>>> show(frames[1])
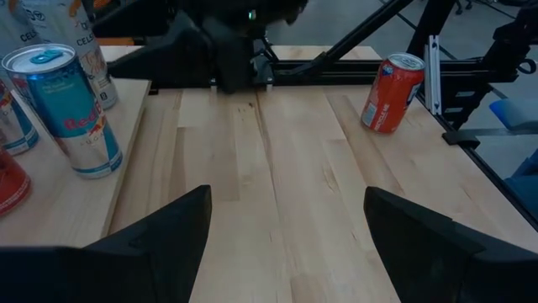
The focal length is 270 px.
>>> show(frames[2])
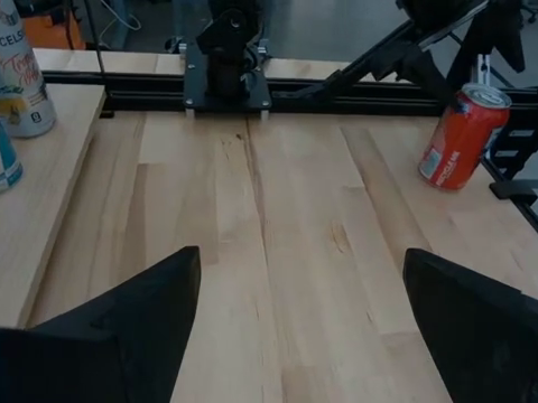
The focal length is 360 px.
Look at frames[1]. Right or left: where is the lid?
right
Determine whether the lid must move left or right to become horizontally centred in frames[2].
left
